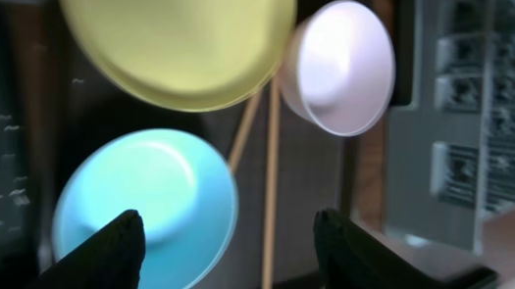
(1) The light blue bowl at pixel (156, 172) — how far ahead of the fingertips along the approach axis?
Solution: 14 cm
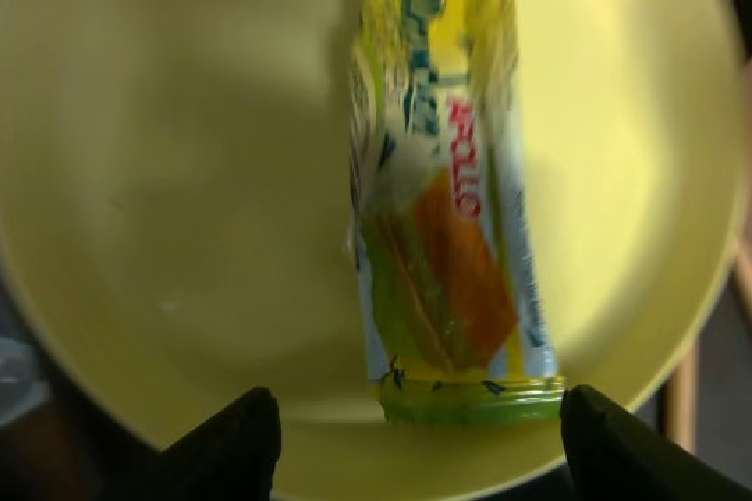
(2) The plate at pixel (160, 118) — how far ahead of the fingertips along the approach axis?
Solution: 5 cm
